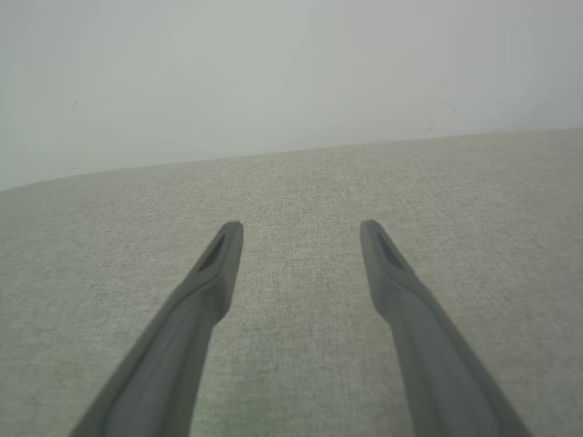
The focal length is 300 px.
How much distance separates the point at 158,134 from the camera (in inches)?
20.14

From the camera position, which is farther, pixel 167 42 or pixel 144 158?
pixel 144 158

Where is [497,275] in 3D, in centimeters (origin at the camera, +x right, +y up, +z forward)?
(10.4, -2.9, 14.3)

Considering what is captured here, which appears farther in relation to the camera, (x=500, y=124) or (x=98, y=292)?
(x=500, y=124)

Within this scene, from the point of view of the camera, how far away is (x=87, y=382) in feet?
0.433

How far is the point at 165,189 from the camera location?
28.1 centimetres

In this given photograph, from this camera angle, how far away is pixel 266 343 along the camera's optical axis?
134 mm

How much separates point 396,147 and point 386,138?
0.218 m

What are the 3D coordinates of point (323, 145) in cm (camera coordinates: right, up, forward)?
(5.7, 12.8, 51.5)

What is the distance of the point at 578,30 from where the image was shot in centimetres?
39.5

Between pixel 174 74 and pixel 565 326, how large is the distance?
523 millimetres

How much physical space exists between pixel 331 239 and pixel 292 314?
5.7 cm

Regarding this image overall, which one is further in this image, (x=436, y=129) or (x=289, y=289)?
(x=436, y=129)

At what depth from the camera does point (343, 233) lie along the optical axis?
186 mm

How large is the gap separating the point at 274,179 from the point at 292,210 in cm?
6.2

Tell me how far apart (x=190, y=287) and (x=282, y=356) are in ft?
0.218

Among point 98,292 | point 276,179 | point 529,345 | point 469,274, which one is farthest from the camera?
point 276,179

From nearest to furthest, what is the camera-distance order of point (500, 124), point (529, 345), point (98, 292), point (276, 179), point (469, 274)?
point (529, 345) → point (469, 274) → point (98, 292) → point (276, 179) → point (500, 124)

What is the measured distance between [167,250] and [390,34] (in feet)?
1.399

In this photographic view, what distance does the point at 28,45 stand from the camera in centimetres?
43.9

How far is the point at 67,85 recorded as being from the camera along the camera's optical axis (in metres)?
0.472

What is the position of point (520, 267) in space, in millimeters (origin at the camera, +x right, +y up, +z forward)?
(118, -26, 144)

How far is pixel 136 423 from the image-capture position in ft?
0.187
